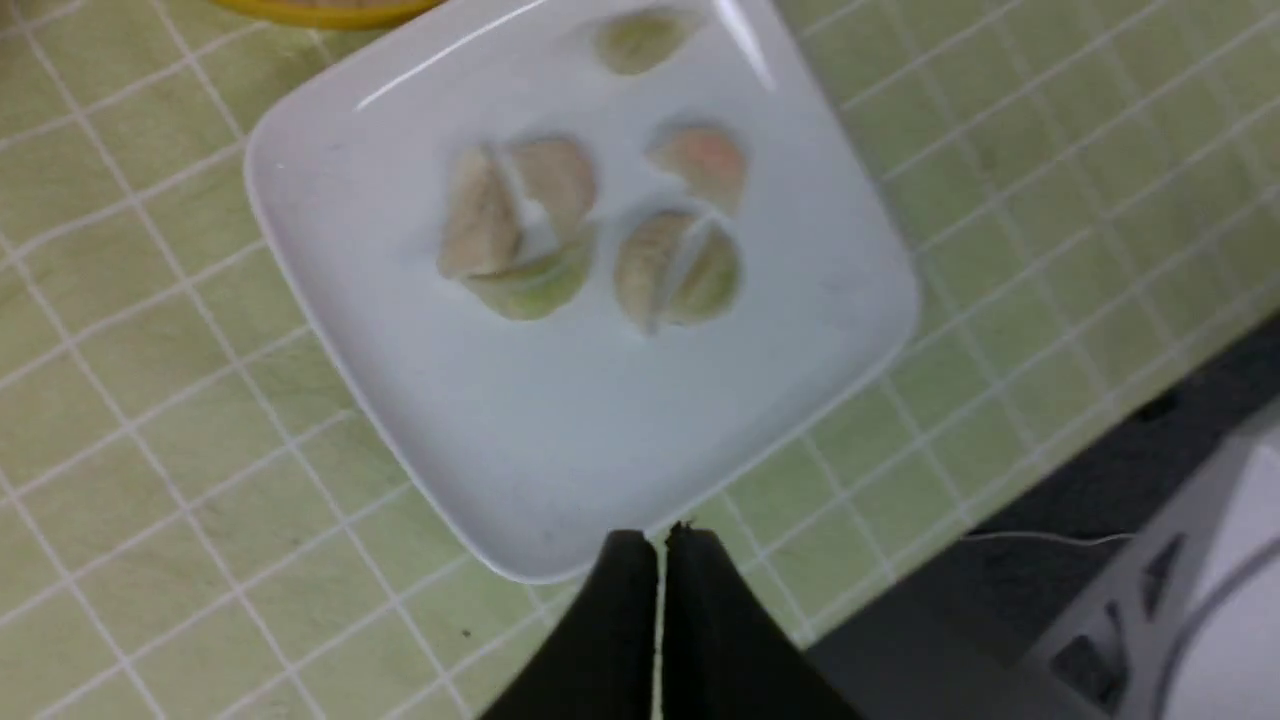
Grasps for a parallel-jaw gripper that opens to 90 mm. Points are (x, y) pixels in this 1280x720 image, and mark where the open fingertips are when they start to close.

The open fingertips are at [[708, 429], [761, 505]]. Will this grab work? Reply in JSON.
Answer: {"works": true}

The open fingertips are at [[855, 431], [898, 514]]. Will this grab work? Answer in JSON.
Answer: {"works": false, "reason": "misses"}

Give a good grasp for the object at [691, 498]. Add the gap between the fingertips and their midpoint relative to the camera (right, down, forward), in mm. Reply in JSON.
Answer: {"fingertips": [[774, 405], [805, 452]], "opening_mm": 26, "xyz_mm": [66, 26, 410]}

